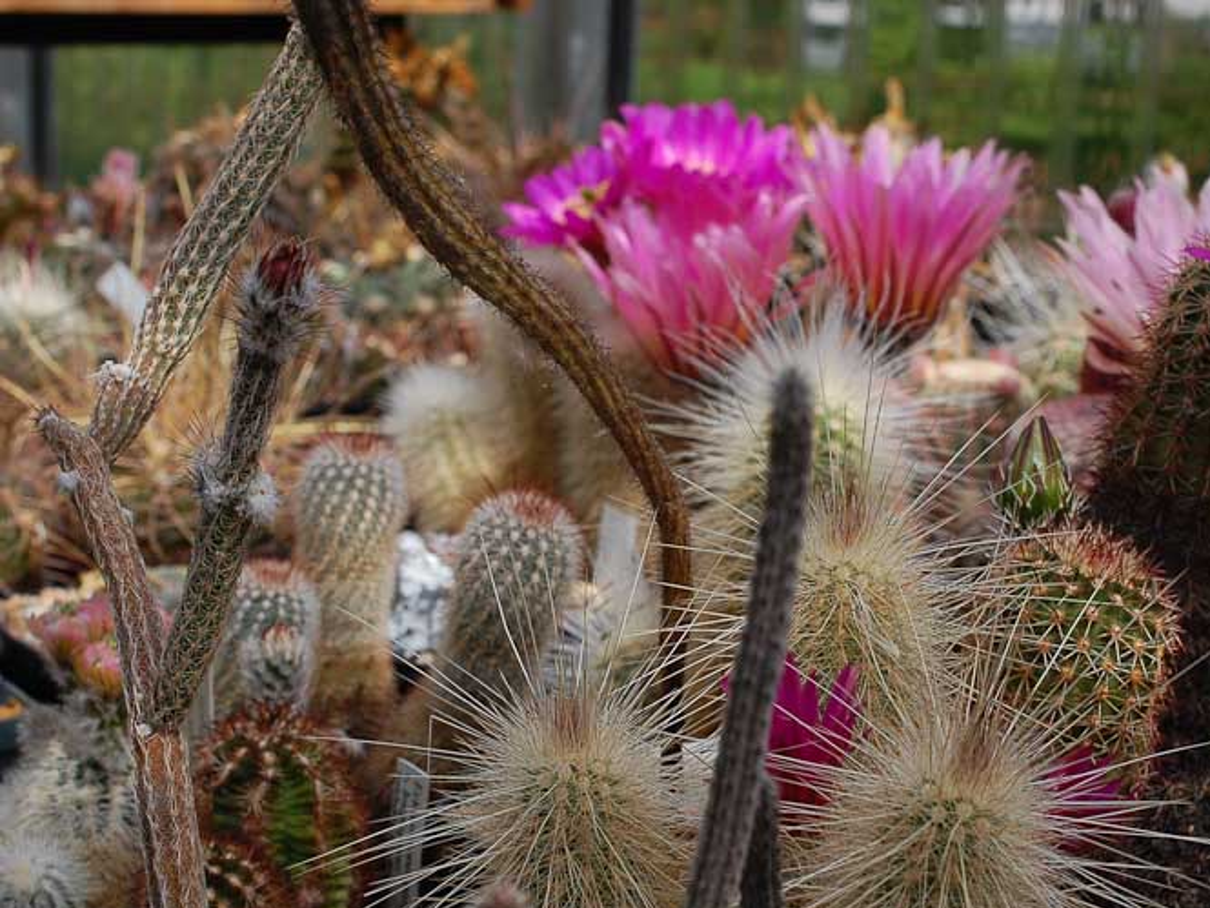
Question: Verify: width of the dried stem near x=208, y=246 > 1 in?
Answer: no

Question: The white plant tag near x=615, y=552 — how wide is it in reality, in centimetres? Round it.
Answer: 1 cm

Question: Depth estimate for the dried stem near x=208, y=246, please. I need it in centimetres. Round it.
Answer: 50 cm

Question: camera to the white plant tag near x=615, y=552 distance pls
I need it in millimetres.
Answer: 655 mm

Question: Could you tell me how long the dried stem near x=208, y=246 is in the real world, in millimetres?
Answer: 102 mm

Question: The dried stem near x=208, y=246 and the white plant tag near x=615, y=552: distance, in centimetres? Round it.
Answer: 19 cm

